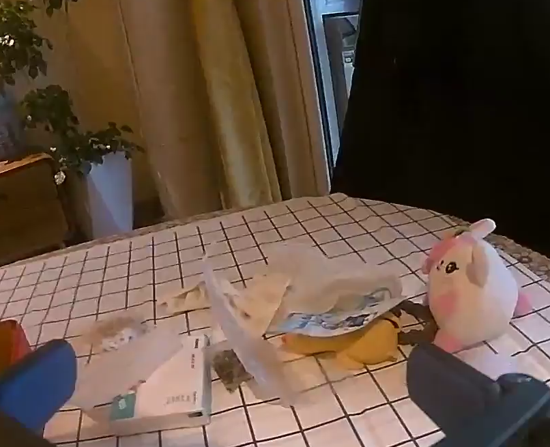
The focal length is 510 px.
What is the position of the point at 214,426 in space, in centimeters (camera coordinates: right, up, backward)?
(-4.8, -16.7, -39.5)

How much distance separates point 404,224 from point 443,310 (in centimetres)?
30.1

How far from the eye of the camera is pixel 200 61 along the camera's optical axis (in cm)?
175.4

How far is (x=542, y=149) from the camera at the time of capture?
0.68 m

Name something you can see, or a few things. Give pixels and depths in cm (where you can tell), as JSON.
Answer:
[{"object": "crumpled clear plastic bag", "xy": [256, 350]}, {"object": "small white box", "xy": [172, 394], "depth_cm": 40.8}, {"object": "checked tablecloth", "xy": [323, 416], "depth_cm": 38.7}]

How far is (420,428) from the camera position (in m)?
0.35

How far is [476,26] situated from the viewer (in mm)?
722

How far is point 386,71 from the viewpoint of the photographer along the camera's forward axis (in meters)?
0.88

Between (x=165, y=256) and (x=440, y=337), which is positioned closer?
(x=440, y=337)

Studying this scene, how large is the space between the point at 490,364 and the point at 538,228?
34.8cm

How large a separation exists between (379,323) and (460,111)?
477 millimetres

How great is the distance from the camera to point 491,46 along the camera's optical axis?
0.71 m

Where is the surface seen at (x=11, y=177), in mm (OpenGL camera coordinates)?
(-965, 170, -1685)

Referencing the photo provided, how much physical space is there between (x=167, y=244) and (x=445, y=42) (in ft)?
1.83

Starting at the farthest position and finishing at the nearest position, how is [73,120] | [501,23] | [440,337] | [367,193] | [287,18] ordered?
1. [73,120]
2. [287,18]
3. [367,193]
4. [501,23]
5. [440,337]

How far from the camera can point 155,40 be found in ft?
5.80

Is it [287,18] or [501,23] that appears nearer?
[501,23]

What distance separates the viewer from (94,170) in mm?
1827
